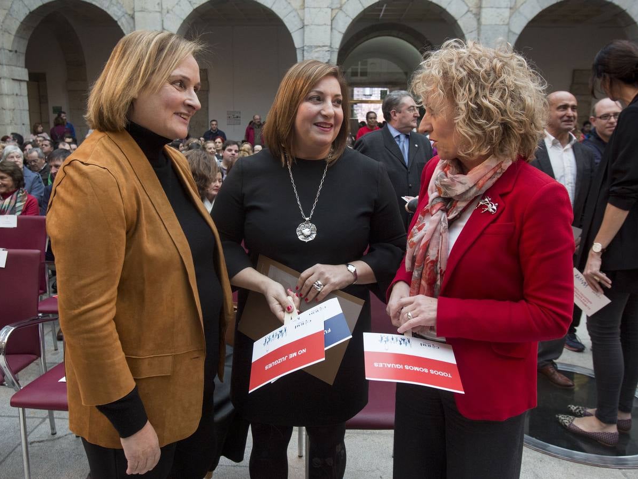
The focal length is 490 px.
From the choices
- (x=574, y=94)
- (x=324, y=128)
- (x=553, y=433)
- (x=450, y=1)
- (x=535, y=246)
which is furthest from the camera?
(x=574, y=94)

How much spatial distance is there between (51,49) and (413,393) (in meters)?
17.4

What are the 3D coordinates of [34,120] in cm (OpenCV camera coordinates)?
(-878, -368, 1542)

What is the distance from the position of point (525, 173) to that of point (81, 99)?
54.0 ft

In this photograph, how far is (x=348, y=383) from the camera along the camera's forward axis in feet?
5.36

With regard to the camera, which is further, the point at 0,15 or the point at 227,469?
the point at 0,15

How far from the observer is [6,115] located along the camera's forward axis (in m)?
11.0

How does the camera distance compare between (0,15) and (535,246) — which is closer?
(535,246)

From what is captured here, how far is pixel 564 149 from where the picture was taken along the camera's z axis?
299 centimetres

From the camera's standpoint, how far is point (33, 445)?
256 centimetres

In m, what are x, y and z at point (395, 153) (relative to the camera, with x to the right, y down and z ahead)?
(0.71, -0.80, 4.57)

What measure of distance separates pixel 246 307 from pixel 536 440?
1856mm

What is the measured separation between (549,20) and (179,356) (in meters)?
16.5

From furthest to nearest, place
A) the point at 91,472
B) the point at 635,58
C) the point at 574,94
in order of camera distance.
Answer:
the point at 574,94 → the point at 635,58 → the point at 91,472

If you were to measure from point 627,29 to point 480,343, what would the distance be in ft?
41.3

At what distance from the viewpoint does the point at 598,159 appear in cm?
354

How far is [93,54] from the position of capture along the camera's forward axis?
1527cm

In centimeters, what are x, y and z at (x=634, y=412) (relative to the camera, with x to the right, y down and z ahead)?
(183, 100, 283)

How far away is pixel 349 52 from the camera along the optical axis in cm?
1590

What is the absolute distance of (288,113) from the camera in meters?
1.57

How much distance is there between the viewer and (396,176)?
14.6 ft

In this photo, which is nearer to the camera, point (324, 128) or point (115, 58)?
point (115, 58)

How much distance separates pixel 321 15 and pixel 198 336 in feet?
34.5
